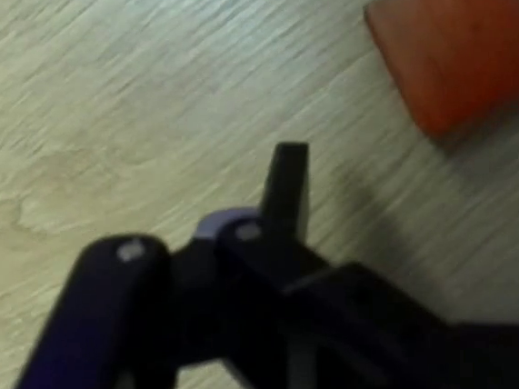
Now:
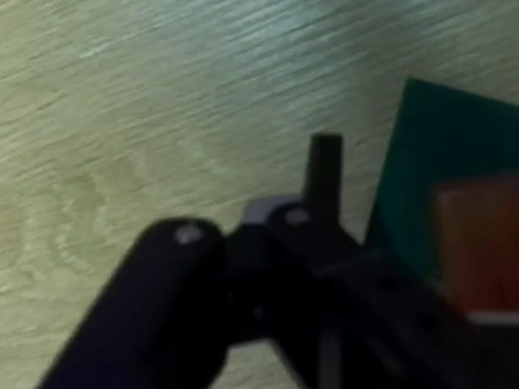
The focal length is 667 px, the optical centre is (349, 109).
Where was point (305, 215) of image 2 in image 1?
on the gripper
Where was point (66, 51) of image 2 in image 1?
hidden
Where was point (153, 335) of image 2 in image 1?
on the gripper
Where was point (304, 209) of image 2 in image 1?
on the gripper
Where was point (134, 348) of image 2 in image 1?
on the gripper
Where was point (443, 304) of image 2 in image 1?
on the gripper
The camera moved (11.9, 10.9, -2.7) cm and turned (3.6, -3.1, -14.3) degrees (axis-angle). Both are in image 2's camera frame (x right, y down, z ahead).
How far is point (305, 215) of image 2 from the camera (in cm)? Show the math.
Match in image 1: it moves with the camera, so can't triangulate
Depth by eye: about 12.1 cm
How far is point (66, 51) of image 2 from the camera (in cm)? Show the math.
Match in image 1: hidden, so can't triangulate
Depth by eye: about 23.2 cm
